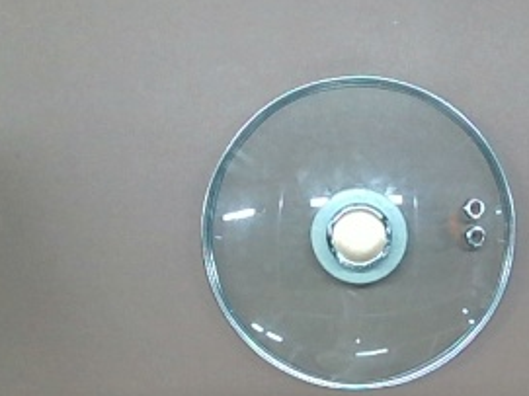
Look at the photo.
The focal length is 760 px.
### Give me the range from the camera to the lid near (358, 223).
I'd say 53.8 centimeters.

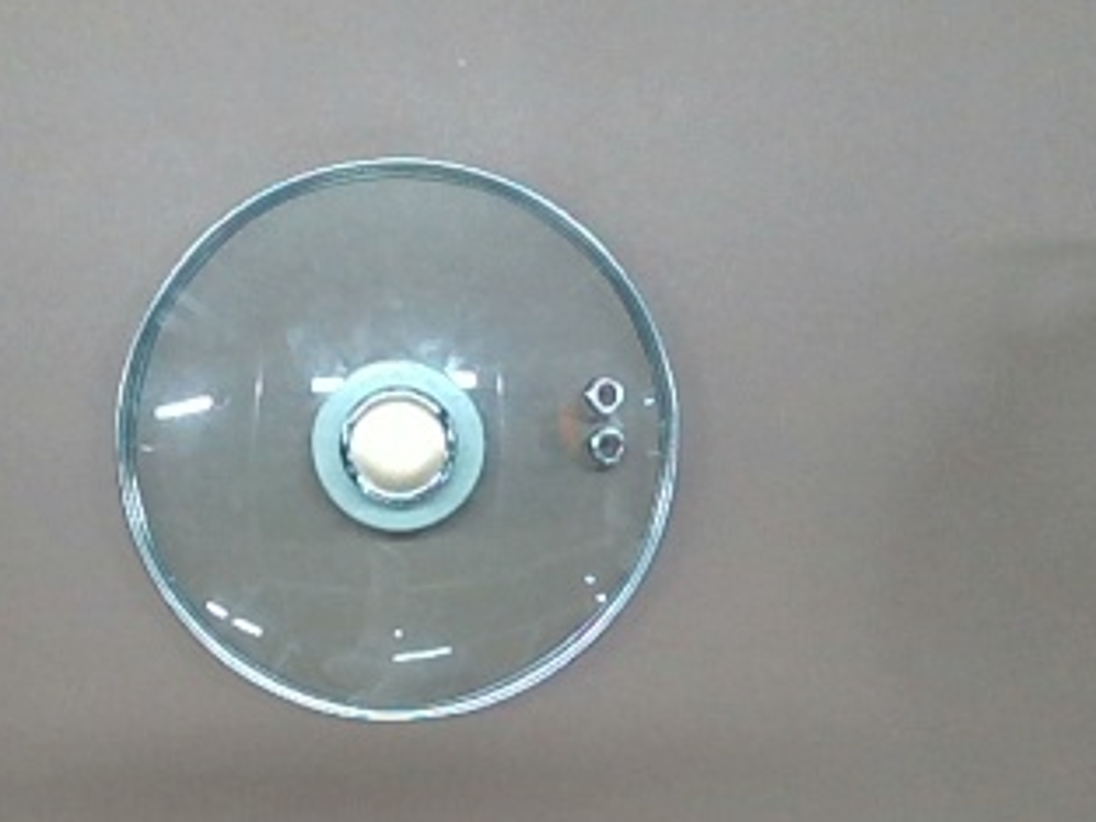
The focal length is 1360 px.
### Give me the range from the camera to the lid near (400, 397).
I'd say 54.6 centimeters.

